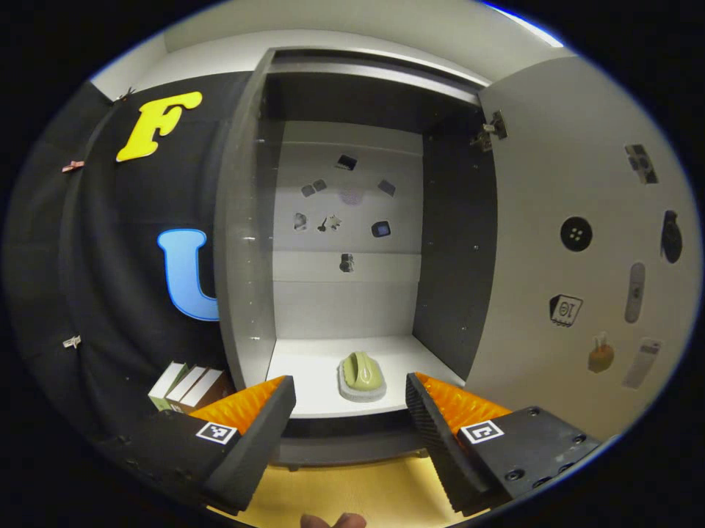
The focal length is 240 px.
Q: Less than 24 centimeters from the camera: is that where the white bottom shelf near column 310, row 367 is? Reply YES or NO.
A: NO
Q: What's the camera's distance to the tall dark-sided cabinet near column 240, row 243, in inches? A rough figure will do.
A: About 11 inches.
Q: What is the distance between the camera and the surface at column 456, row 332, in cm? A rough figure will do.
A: Estimated at 41 centimeters.
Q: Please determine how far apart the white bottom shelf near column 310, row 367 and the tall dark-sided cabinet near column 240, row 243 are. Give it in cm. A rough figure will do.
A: Estimated: 31 centimeters.
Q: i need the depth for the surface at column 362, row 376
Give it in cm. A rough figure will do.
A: The surface at column 362, row 376 sits about 35 centimeters away.
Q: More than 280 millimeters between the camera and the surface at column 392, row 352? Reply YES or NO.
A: YES
